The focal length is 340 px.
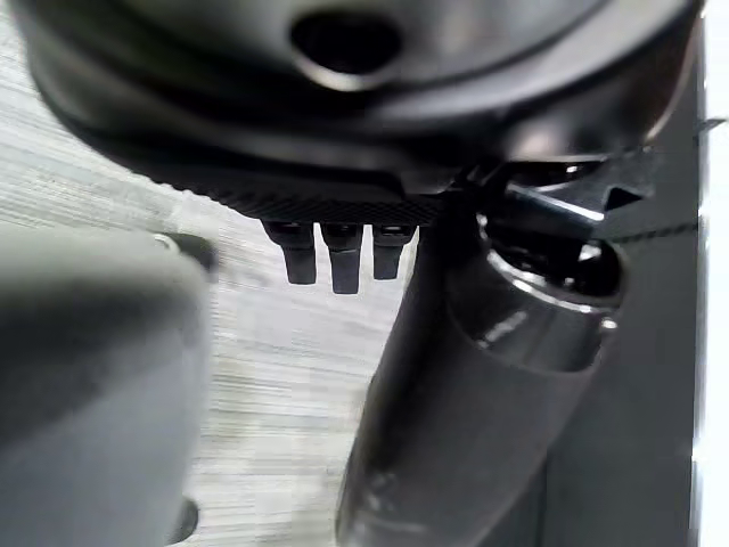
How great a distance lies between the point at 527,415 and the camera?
0.070 m

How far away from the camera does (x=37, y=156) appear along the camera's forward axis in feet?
1.547

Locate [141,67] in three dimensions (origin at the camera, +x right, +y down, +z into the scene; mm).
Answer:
(-34, -31, 48)

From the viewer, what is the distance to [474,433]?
0.246ft

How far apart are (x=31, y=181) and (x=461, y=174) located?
2.135ft

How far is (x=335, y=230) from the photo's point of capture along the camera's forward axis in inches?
5.13

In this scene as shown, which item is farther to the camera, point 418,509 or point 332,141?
point 418,509

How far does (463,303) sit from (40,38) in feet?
0.246

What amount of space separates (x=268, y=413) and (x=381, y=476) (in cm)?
59.7

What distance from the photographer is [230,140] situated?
57 millimetres

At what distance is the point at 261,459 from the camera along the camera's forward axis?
0.614 meters

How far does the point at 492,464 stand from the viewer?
0.077m

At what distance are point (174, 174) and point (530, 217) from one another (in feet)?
0.213

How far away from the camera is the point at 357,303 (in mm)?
696

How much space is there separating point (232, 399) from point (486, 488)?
1.982 feet

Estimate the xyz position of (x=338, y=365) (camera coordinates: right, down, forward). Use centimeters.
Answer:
(-8.3, 15.4, 67.7)

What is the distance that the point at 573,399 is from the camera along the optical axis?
0.225 feet

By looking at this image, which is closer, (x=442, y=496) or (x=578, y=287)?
(x=578, y=287)

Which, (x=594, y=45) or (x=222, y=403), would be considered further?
(x=222, y=403)

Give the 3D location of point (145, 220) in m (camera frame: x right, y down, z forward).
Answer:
(-0.361, -0.101, 0.529)

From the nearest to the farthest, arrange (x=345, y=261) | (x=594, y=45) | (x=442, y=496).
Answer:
(x=594, y=45), (x=442, y=496), (x=345, y=261)

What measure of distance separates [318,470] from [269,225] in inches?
25.73

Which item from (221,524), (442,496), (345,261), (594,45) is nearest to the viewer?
(594,45)
